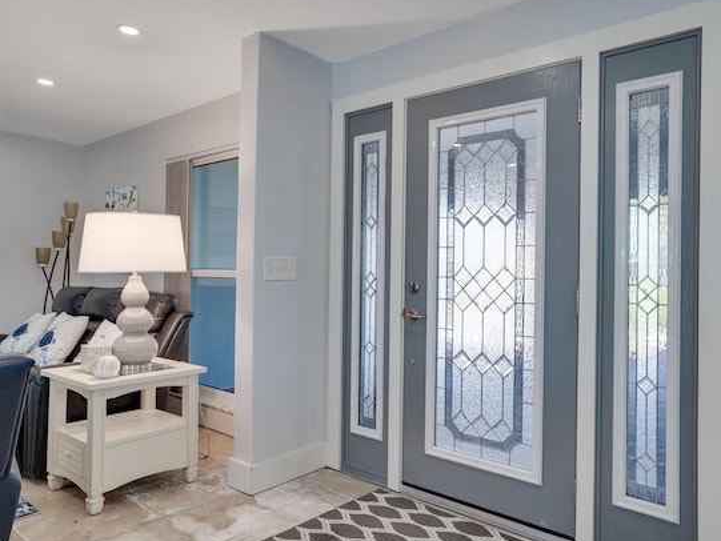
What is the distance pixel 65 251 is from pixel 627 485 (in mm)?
4984

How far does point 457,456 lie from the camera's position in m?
2.48

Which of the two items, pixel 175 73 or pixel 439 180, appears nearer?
pixel 439 180

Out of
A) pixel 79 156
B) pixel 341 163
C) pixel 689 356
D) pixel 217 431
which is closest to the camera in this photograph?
pixel 689 356

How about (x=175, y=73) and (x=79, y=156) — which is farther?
(x=79, y=156)

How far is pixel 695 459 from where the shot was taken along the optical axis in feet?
6.02

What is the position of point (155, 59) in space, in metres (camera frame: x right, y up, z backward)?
(-1.17, 1.21, -3.07)

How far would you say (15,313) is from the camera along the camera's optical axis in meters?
4.86

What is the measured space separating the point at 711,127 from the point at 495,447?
5.05 feet

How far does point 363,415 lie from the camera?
9.53 feet

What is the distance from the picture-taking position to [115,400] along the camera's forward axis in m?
2.99

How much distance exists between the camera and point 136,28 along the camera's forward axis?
2.67 meters

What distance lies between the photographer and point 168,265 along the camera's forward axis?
272 centimetres

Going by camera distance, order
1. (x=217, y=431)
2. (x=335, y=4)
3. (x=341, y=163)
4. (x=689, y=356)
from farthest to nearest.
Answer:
1. (x=217, y=431)
2. (x=341, y=163)
3. (x=335, y=4)
4. (x=689, y=356)

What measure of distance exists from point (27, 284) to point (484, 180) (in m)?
4.40

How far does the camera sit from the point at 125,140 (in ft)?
15.5

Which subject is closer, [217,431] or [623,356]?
[623,356]

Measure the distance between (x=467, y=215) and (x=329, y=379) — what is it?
123 cm

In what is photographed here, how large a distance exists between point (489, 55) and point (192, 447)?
2430 mm

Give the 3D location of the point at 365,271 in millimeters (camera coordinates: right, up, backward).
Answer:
(31, -3, -2914)

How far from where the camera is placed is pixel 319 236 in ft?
9.79

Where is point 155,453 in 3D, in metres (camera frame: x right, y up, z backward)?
(-1.00, -0.90, -2.66)

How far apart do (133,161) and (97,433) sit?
9.37ft
